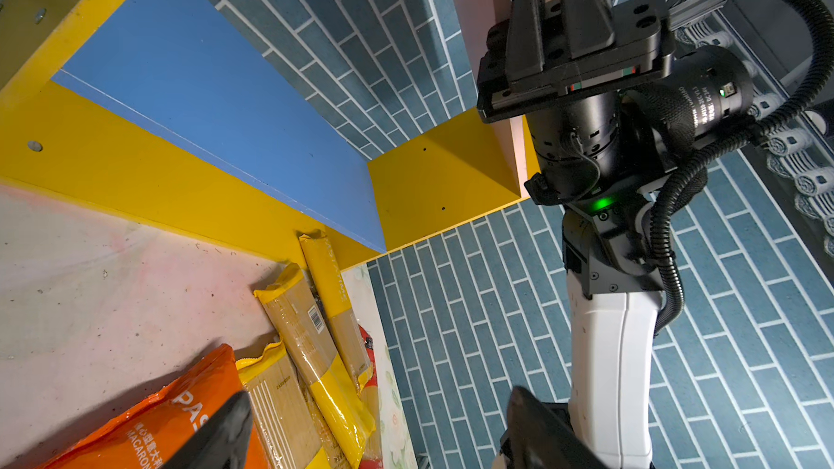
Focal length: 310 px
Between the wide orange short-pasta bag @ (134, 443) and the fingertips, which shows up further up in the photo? the fingertips
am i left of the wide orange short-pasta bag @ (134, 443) nope
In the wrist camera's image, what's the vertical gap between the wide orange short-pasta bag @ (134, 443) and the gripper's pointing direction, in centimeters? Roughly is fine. down 17 cm
